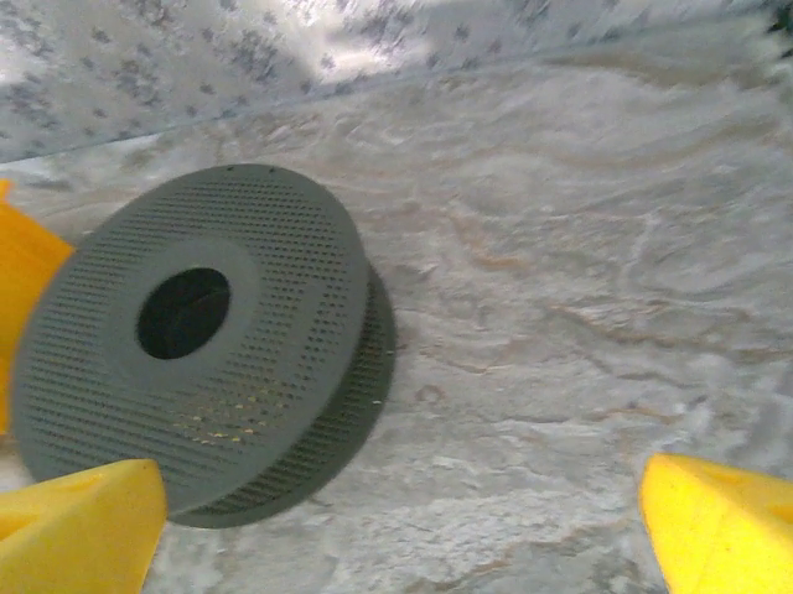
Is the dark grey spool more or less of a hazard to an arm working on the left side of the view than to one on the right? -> more
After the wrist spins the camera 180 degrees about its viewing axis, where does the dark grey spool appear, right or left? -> right
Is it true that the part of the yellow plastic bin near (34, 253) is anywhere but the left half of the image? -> no
